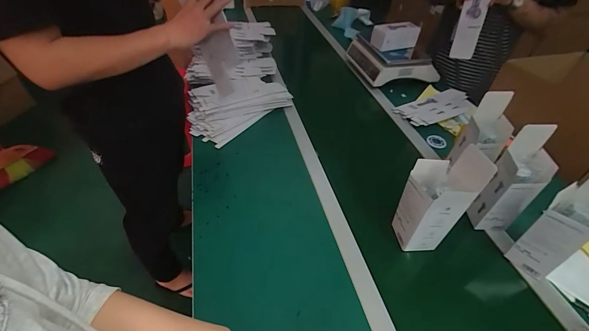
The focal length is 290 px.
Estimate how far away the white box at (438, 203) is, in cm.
56.9
